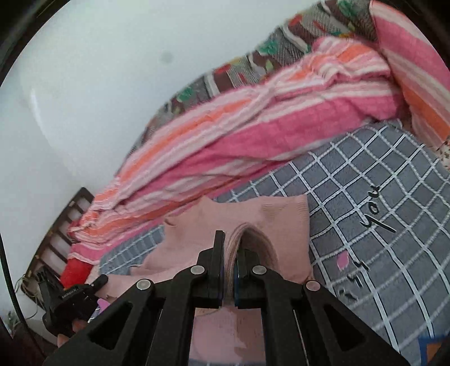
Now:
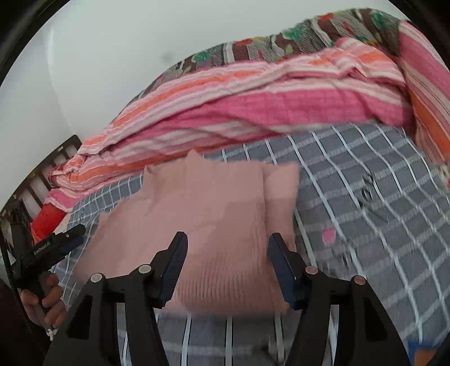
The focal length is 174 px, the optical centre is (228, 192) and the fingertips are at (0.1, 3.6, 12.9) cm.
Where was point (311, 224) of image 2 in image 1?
[326, 251]
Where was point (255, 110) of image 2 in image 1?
[253, 144]
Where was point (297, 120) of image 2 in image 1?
[295, 143]
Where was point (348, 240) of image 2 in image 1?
[360, 260]
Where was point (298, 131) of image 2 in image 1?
[298, 154]
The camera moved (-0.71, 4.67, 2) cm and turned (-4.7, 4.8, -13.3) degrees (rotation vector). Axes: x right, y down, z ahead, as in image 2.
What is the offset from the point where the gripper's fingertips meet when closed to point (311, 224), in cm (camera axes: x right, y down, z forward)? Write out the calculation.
In image 1: (326, 251)
Lens distortion: too large to triangulate
Estimated depth ≈ 18.1 cm
Right of the camera ≈ 9.6 cm
Down from the camera ≈ 3.7 cm
From the fingertips = (right, down, depth) − fingertips = (9.6, 3.7, 18.1) − (0.1, 3.6, 12.9) = (9.5, 0.1, 5.2) cm
Between the fingers? no
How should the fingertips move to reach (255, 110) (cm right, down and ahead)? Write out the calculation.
In image 1: (253, 144)
Lens distortion: too large to triangulate
Estimated depth ≈ 30.3 cm
Right of the camera ≈ 5.1 cm
Down from the camera ≈ -15.5 cm
From the fingertips = (right, down, depth) − fingertips = (5.1, -15.5, 30.3) − (0.1, 3.6, 12.9) = (5.0, -19.1, 17.4) cm
Between the fingers? no
